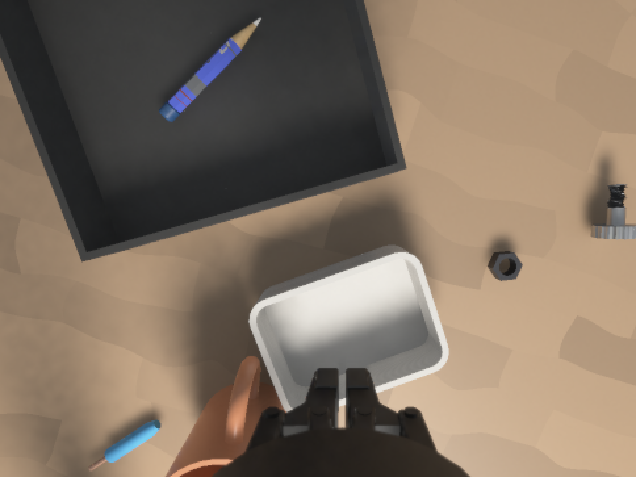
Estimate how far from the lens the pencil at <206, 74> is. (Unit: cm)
25.6 cm or so.
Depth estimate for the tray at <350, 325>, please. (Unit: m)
Approximately 0.281 m.
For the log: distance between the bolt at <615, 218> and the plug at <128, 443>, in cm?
37.5 cm
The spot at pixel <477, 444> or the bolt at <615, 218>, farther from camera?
The spot at pixel <477, 444>.
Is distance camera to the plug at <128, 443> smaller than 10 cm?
no
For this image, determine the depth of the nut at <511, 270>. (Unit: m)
Depth: 0.272 m.
